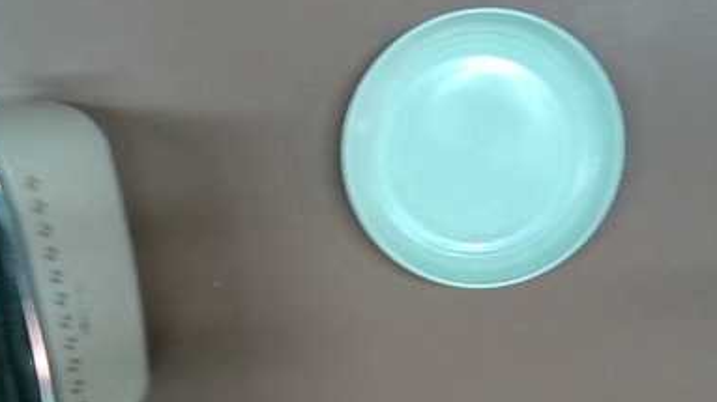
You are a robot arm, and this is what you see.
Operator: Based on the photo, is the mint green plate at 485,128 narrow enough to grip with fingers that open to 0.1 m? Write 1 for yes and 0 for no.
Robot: 0
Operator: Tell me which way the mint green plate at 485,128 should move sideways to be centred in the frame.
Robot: Left
